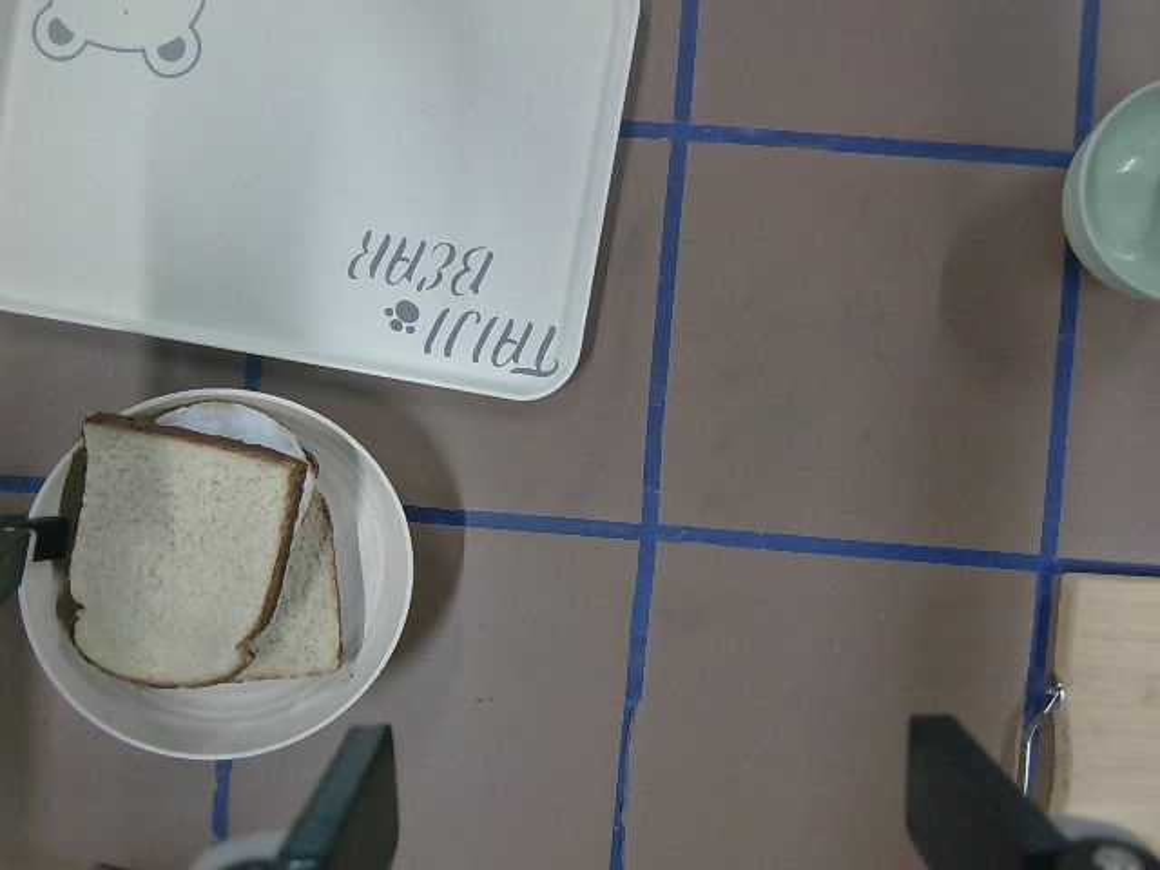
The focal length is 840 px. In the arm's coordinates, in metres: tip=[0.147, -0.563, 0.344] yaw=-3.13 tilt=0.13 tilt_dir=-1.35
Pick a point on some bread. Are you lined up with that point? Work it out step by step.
Bread: at (178, 560)
Spot straight below the gripper: (622, 553)
Gap right in the image ≈ -0.238 m
Gap up in the image ≈ 0.005 m
Image right, in the arm's axes = (cos(yaw), sin(yaw)) = (cos(-3.13), sin(-3.13)) = (-1.000, -0.012)
Image up, in the arm's axes = (-sin(yaw), cos(yaw)) = (0.012, -1.000)
Move = gap right · image right + gap up · image up = -0.238 · (-1.000, -0.012) + 0.005 · (0.012, -1.000) = (0.238, -0.002) m
Goal = tip + move = (0.147, -0.563) + (0.238, -0.002) = (0.385, -0.565) m
Distance to move = √(0.238² + (-0.002)²) = 0.238 m
Lined up (within 0.02 m)? 0.238 ≥ 0.02, so no
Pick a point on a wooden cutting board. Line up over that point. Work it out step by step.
Wooden cutting board: at (1110, 615)
Spot straight below the gripper: (622, 553)
Gap right in the image ≈ 0.282 m
Gap up in the image ≈ -0.038 m
Image right, in the arm's axes = (cos(yaw), sin(yaw)) = (cos(-3.13), sin(-3.13)) = (-1.000, -0.012)
Image up, in the arm's axes = (-sin(yaw), cos(yaw)) = (0.012, -1.000)
Move = gap right · image right + gap up · image up = 0.282 · (-1.000, -0.012) + (-0.038) · (0.012, -1.000) = (-0.282, 0.035) m
Goal = tip + move = (0.147, -0.563) + (-0.282, 0.035) = (-0.135, -0.528) m
Distance to move = √((-0.282)² + 0.035²) = 0.284 m
Already lined up (within 0.02 m)? 0.284 ≥ 0.02, so no
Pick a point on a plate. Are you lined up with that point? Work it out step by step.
Plate: at (236, 720)
Spot straight below the gripper: (622, 553)
Gap right in the image ≈ -0.228 m
Gap up in the image ≈ -0.094 m
Image right, in the arm's axes = (cos(yaw), sin(yaw)) = (cos(-3.13), sin(-3.13)) = (-1.000, -0.012)
Image up, in the arm's axes = (-sin(yaw), cos(yaw)) = (0.012, -1.000)
Move = gap right · image right + gap up · image up = -0.228 · (-1.000, -0.012) + (-0.094) · (0.012, -1.000) = (0.227, 0.097) m
Goal = tip + move = (0.147, -0.563) + (0.227, 0.097) = (0.374, -0.466) m
Distance to move = √(0.227² + 0.097²) = 0.247 m
Lined up (within 0.02 m)? 0.247 ≥ 0.02, so no
